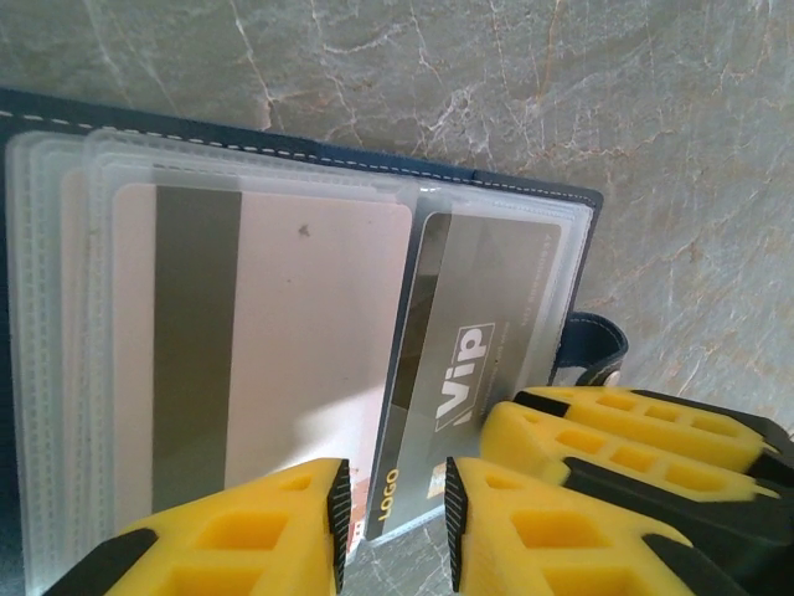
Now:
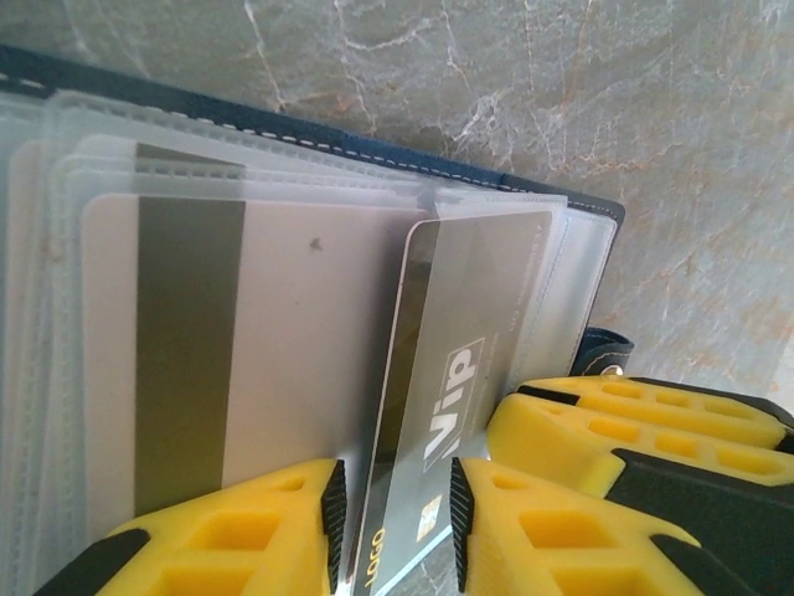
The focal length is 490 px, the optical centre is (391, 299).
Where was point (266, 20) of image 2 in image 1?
[254, 32]
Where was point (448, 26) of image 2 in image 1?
[418, 30]
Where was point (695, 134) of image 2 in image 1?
[686, 122]
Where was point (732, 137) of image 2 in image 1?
[730, 124]
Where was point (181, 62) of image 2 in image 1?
[185, 69]
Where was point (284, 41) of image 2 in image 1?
[270, 49]
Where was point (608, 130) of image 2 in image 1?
[588, 119]
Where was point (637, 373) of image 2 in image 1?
[643, 358]
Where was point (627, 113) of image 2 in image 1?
[607, 102]
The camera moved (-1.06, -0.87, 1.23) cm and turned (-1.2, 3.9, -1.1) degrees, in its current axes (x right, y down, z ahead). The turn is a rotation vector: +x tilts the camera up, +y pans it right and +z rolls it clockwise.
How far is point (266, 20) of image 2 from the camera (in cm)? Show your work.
Same point in image 1: (254, 32)
Lens distortion: small
Corrected for the turn = (254, 32) rotated by (1.2, -3.9, 1.1) degrees = (221, 10)
Parallax in x = 221 - 266 = -45 px
Pixels from centre = 221 - 391 = -170 px
Depth = (focal length * move right - pixels from centre * move ahead) / parallax = (490 * (-1.06) - (-170) * 1.23) / (-45) = (-519.4 - (-209.1)) / (-45) = -310.3 / (-45) = 6.9 cm
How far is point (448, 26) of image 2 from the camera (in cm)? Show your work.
Same point in image 1: (418, 30)
Lens distortion: small
Corrected for the turn = (418, 30) rotated by (1.2, -3.9, 1.1) degrees = (390, 17)
Parallax in x = 390 - 448 = -58 px
Pixels from centre = 390 - 391 = -1 px
Depth = (focal length * move right - pixels from centre * move ahead) / parallax = (490 * (-1.06) - (-1) * 1.23) / (-58) = (-519.4 - (-1.23)) / (-58) = -518.17 / (-58) = 8.9 cm
